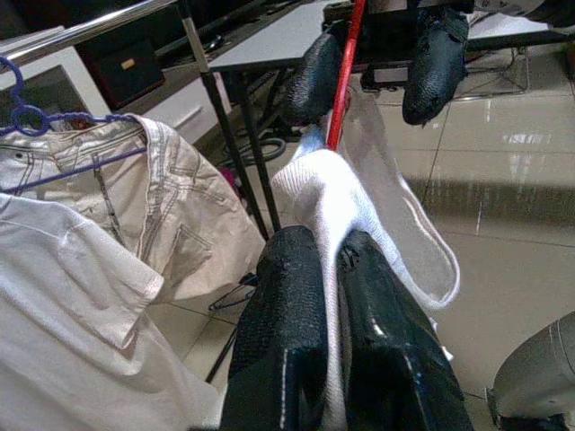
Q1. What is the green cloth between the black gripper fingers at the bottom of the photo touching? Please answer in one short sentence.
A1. The cloth between the black gripper fingers is white rather than green, and it is touching those fingers.

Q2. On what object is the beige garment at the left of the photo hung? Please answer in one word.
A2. Hanger

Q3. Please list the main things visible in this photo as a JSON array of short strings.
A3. ["black gripper fingers", "white cloth", "red rod", "blue hanger", "beige garment", "white garment", "metal rail", "table", "tiled floor"]

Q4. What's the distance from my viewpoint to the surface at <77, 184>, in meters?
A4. Estimated at 0.570 m.

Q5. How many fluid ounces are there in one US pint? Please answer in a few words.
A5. 16 US fluid ounces

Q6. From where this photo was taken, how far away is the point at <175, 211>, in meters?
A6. Somewhere near 0.592 m.

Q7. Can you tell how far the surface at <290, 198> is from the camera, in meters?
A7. Close to 0.102 m.

